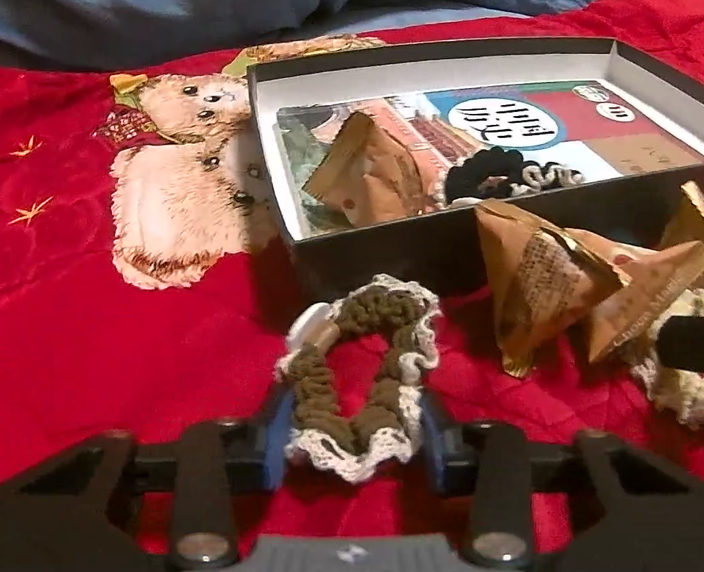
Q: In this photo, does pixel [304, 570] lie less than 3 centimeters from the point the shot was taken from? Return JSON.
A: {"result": false}
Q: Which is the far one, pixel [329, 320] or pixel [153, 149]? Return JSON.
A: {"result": "pixel [153, 149]"}
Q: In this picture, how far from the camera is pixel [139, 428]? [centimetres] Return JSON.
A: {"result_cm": 15.3}
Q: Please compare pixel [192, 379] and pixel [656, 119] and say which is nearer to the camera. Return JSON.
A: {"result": "pixel [192, 379]"}
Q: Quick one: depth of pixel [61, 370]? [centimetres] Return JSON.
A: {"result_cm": 17.2}
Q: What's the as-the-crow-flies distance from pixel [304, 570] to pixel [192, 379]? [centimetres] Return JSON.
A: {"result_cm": 12.5}
